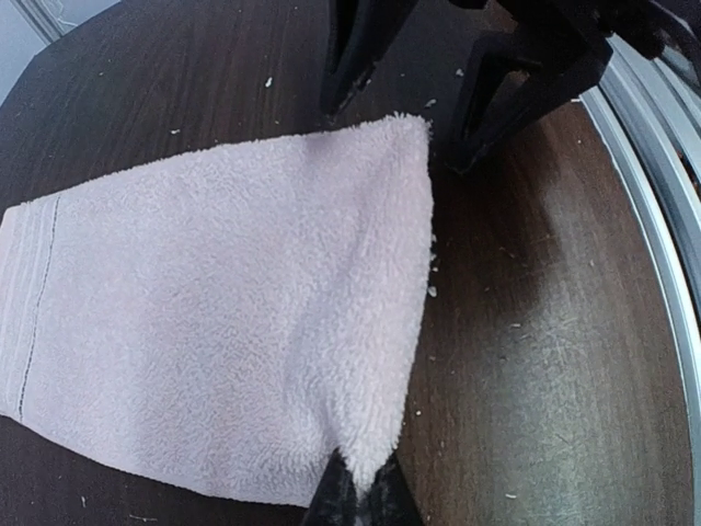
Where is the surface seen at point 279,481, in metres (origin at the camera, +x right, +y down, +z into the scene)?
(-0.028, 0.072, 0.113)

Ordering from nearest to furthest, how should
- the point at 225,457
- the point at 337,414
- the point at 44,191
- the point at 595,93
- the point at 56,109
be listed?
the point at 337,414, the point at 225,457, the point at 595,93, the point at 44,191, the point at 56,109

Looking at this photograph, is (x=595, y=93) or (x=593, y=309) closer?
(x=593, y=309)

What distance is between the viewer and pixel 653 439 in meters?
0.104

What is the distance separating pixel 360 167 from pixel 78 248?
0.163 meters

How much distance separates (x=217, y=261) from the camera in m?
0.151

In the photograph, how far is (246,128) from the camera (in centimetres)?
19.4

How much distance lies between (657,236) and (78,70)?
1.791 feet

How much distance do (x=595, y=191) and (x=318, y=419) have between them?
15.4 cm

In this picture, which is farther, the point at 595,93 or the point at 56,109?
the point at 56,109

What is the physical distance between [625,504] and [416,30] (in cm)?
28.2

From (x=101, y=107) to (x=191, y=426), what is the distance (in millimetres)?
286

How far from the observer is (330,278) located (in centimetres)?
13.4

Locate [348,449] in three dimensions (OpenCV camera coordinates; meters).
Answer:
(-0.003, 0.044, 0.086)

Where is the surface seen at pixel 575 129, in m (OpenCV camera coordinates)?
(0.112, -0.075, 0.161)

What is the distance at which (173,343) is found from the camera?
0.140m

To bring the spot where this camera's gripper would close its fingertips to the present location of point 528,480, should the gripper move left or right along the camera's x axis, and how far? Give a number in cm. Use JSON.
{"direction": "right", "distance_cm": 6.0}

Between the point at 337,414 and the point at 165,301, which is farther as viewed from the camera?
the point at 165,301

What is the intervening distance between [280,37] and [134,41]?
209mm

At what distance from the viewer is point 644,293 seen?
0.126 metres

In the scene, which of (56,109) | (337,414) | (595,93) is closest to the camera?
(337,414)

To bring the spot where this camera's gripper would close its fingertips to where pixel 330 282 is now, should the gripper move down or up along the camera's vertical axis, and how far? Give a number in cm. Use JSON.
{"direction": "up", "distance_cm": 5.0}

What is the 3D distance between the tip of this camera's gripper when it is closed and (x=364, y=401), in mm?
19

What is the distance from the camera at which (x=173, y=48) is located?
10.12 inches

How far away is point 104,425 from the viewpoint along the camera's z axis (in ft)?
0.423

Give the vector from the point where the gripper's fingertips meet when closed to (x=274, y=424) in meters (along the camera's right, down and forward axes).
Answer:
(-0.031, -0.001, 0.026)

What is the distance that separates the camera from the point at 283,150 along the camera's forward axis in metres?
0.164
